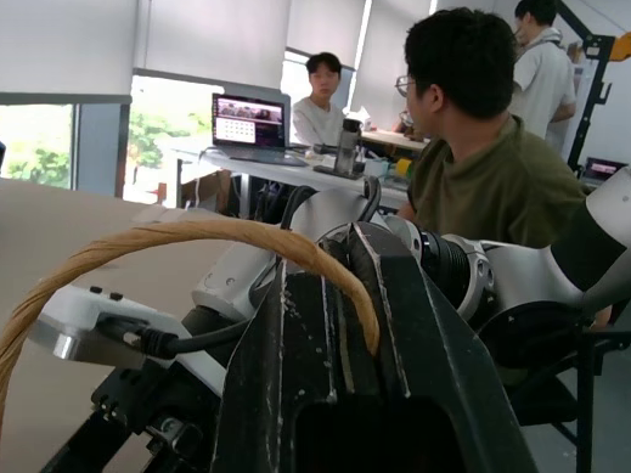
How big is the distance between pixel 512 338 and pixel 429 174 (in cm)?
74.3

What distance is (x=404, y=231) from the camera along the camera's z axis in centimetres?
30.8

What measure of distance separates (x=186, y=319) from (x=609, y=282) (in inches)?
10.03

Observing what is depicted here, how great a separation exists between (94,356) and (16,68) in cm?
123.2

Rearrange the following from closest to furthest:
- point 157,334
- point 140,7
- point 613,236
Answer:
point 157,334, point 613,236, point 140,7

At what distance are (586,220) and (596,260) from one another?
0.026 m

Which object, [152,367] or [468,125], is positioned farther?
[468,125]

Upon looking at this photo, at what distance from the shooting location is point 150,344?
186 mm

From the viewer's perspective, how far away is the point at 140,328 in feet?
0.614

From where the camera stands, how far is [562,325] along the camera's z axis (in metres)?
0.307

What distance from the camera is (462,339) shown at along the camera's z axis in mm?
64

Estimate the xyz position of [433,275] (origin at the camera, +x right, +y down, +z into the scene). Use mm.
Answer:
(73, 24, 304)

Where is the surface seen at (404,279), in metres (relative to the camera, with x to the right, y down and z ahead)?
(0.013, 0.006, 0.071)

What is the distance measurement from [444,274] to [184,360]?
178 millimetres

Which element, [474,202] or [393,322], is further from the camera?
[474,202]

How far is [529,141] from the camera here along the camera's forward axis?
2.987 ft

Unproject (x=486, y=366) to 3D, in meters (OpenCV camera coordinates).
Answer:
(0.022, 0.017, 0.062)

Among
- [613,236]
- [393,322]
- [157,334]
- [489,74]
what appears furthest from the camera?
[489,74]

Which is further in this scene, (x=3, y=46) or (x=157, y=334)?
(x=3, y=46)

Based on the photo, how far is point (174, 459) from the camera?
192mm

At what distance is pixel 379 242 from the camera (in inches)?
3.25

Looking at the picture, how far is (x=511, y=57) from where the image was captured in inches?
34.87
